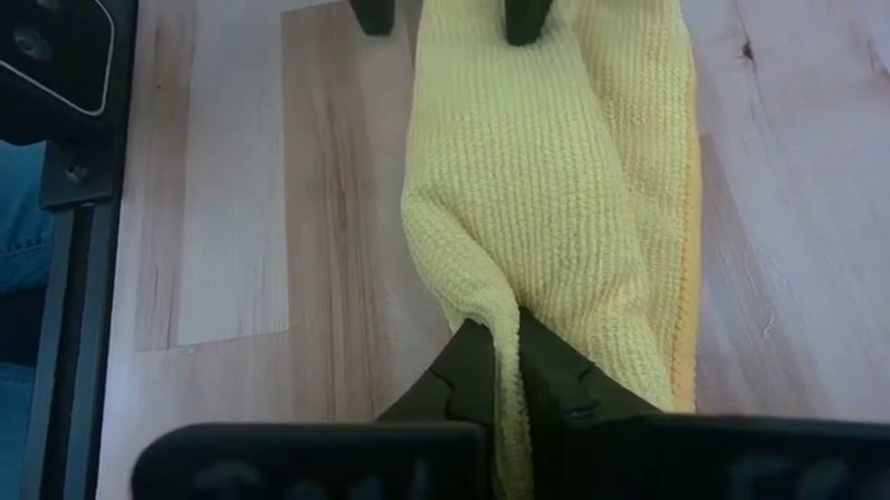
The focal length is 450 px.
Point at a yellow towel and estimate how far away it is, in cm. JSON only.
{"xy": [551, 199], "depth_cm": 10.1}
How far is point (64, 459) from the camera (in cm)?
11.7
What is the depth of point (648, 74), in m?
0.121
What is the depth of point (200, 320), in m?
0.127
